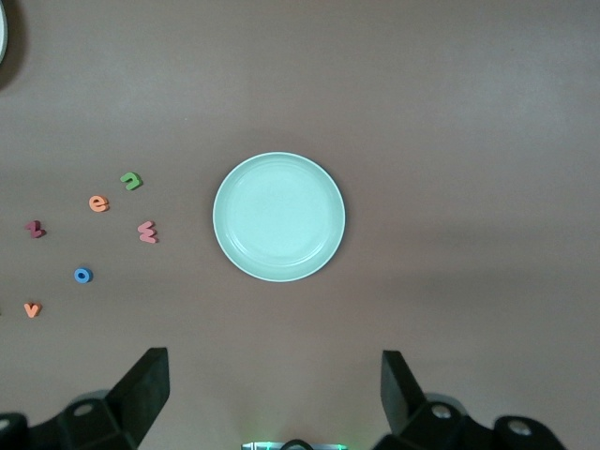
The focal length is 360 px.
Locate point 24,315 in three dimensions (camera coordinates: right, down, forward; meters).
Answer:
(-0.477, 0.153, 0.618)

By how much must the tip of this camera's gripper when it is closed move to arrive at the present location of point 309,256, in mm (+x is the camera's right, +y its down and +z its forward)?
(23, -13, 409)

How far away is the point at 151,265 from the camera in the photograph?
0.592 meters

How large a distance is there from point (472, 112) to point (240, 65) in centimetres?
34.4

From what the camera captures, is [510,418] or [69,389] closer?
[510,418]

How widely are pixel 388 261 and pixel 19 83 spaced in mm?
621

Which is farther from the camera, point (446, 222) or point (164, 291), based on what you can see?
point (164, 291)

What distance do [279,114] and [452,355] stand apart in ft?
1.591

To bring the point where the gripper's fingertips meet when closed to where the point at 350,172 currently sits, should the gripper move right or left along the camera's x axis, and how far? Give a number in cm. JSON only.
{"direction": "right", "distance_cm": 8.3}

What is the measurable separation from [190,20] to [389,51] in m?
0.285

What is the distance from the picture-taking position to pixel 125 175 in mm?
557

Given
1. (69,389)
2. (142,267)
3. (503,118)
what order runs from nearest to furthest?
(503,118), (142,267), (69,389)

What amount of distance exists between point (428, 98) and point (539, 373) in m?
0.497

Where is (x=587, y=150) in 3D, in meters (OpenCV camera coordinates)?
(0.423, -0.113, 0.533)

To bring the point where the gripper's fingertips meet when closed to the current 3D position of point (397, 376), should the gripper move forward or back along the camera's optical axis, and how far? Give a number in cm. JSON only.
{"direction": "back", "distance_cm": 3.9}

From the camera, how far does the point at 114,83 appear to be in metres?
0.532

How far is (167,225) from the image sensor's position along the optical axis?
0.577 meters

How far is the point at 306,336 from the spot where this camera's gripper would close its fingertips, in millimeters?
464

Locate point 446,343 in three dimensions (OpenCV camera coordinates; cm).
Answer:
(24.2, 19.7, 60.6)

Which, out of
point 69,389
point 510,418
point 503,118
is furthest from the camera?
point 69,389

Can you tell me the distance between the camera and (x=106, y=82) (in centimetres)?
53.2

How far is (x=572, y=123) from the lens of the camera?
0.526 metres

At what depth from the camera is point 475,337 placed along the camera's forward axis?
1.974 ft

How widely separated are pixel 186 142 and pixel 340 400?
19.93 inches

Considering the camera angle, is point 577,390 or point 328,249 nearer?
point 328,249

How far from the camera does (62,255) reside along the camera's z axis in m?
0.592

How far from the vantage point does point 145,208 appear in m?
0.572
